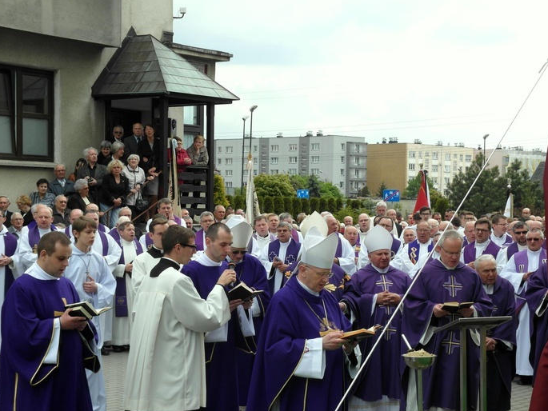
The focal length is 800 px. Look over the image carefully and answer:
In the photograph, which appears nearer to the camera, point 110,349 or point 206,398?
point 206,398

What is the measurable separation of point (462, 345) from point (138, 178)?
38.5ft

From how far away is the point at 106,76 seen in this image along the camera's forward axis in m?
18.3

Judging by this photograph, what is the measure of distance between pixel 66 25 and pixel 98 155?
2814 millimetres

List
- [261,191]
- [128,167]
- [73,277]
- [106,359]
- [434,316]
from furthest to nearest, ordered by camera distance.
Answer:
[261,191] > [128,167] > [106,359] > [73,277] > [434,316]

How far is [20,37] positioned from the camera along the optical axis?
655 inches

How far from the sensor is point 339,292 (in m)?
9.16

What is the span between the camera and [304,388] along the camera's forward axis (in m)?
6.21

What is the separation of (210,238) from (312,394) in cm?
187

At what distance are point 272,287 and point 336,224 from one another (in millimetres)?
2238

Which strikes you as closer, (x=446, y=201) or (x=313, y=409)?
(x=313, y=409)

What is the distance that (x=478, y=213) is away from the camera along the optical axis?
62.3m

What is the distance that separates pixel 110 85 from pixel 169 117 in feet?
8.70

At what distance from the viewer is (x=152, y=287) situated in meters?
6.67

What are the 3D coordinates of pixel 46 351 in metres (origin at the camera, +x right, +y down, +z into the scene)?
(-1.80, 1.16, 6.39)

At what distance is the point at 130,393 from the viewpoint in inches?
263

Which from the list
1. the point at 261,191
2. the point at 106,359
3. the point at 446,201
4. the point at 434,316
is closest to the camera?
the point at 434,316

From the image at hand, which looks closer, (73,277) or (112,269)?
(73,277)

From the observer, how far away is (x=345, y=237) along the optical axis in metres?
14.6

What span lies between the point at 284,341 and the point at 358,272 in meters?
2.76

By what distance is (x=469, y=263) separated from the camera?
12839mm

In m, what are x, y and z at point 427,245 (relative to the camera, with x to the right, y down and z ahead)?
(2.68, 0.69, 14.03)

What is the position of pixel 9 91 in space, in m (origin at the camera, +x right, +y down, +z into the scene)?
(-5.51, -2.37, 16.73)
